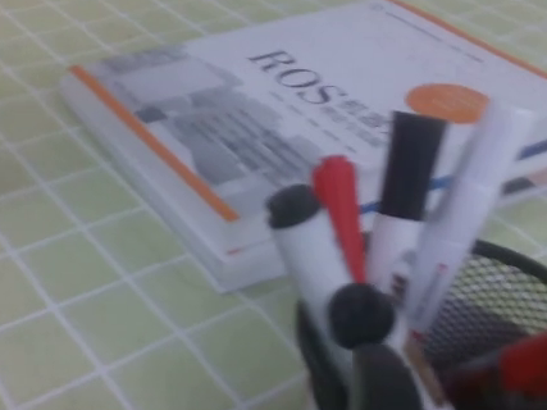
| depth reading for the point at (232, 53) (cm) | 51.7 |
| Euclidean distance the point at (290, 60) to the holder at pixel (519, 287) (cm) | 29.8 |
